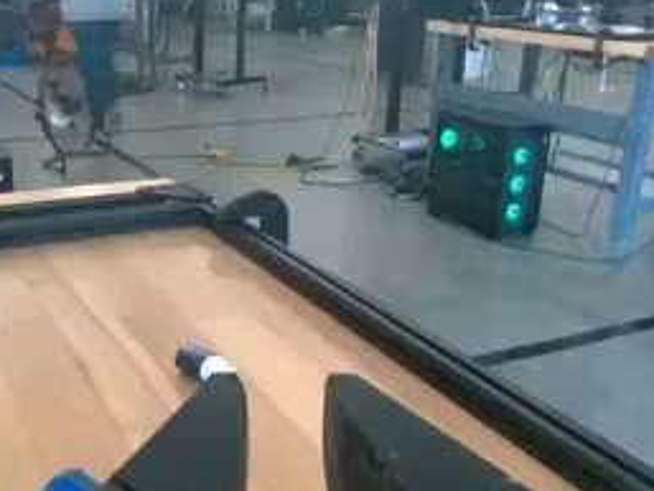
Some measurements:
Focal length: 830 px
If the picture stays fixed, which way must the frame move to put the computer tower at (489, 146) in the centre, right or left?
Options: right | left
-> right
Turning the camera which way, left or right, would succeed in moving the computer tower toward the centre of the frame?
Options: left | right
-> right
